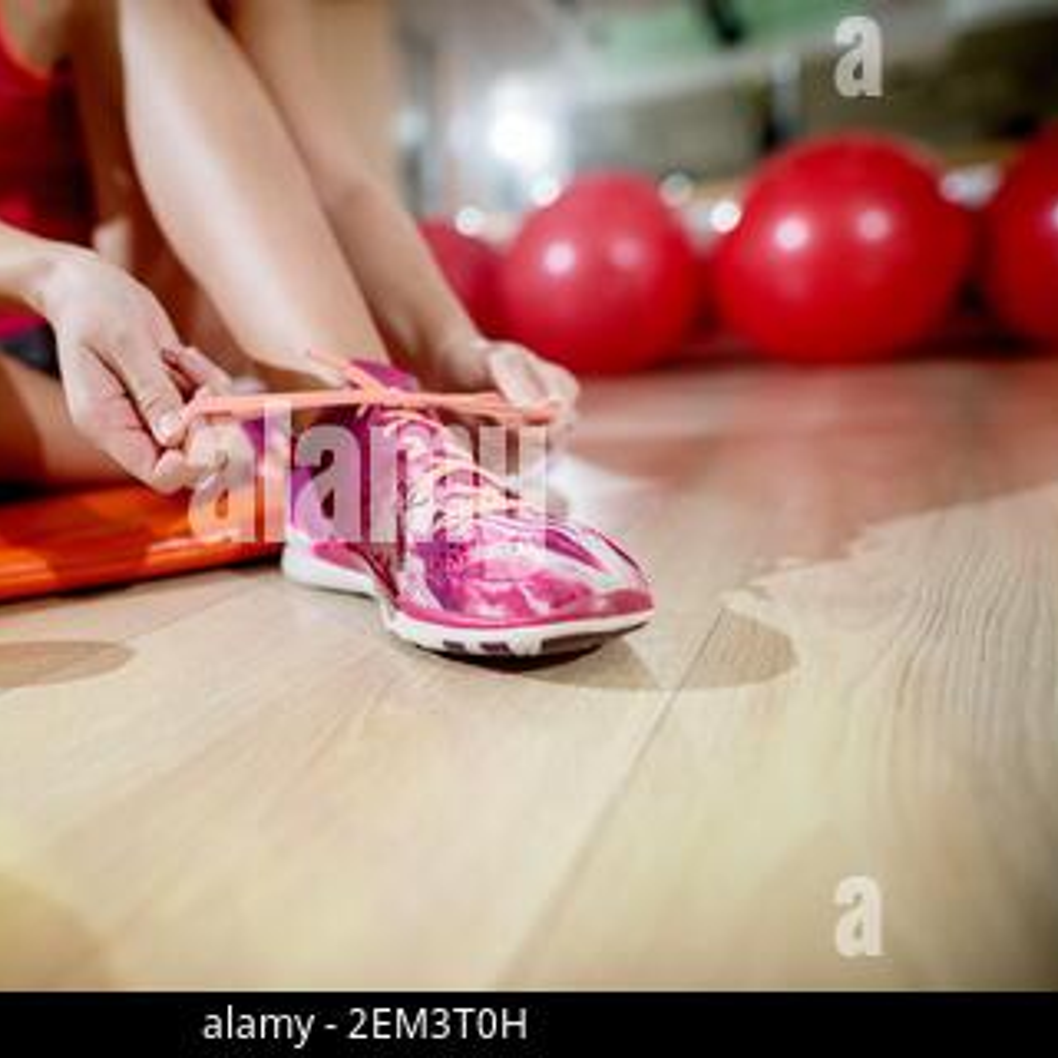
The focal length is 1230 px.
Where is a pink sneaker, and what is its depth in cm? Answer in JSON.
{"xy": [457, 543], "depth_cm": 73.3}
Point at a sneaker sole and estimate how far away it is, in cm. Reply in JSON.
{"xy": [454, 633], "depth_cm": 72.2}
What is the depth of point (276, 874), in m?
0.55
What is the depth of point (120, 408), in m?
0.76
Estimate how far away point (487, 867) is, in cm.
55.0
